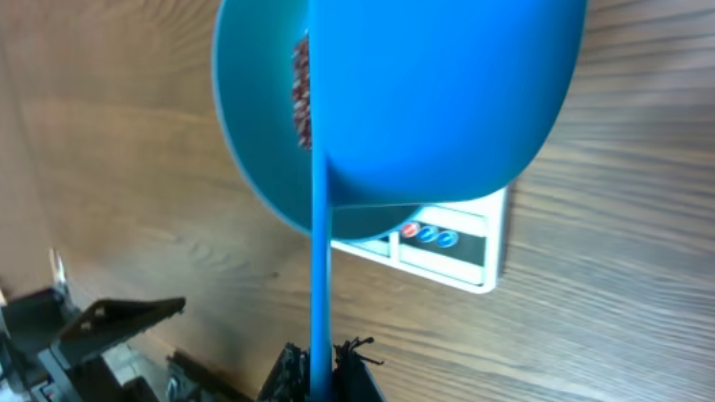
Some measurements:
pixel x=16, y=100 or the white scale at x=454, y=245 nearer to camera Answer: the white scale at x=454, y=245
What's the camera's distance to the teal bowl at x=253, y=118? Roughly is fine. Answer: roughly 291 millimetres
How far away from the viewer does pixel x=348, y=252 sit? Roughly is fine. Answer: roughly 388 millimetres
